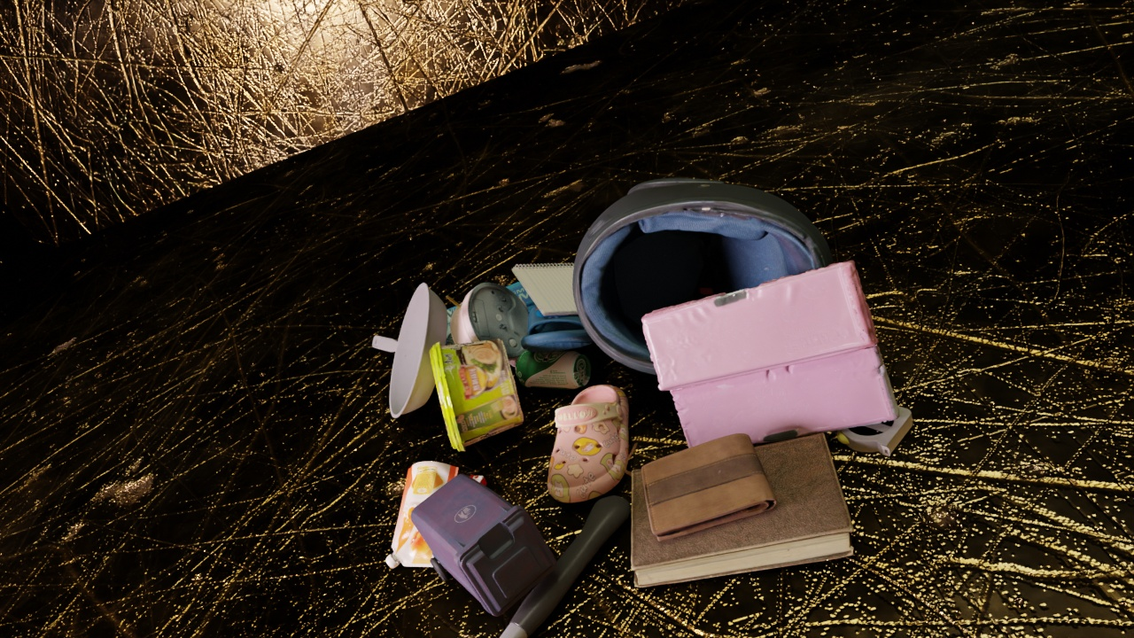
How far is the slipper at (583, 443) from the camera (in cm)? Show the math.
Opposite edges: (588, 387), (588, 500)
True size parallel to the image plane ≈ 13.5 cm
Size in pixels = 500 − 387 = 113 px
Focal length ≈ 810 px
Depth = focal length × true size / size in pixels = 810 × 13.5 / 113 = 96.8 cm
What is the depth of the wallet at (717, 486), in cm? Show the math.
Opposite edges: (645, 502), (763, 468)
True size parallel to the image plane ≈ 12.2 cm
Size in pixels = √((763 − 645)² + (502 − 468)²) = 123 px
Depth = focal length × true size / size in pixels = 810 × 12.2 / 123 = 80.3 cm
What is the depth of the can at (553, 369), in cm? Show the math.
Opposite edges: (515, 368), (591, 368)
True size parallel to the image plane ≈ 10.5 cm
Size in pixels = 591 − 515 = 76 px
Depth = focal length × true size / size in pixels = 810 × 10.5 / 76 = 111.9 cm
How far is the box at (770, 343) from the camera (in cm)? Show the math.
Opposite edges: (659, 389), (876, 331)
True size parallel to the image plane ≈ 23.4 cm
Size in pixels = √((876 − 659)² + (389 − 331)²) = 225 px
Depth = focal length × true size / size in pixels = 810 × 23.4 / 225 = 84.2 cm
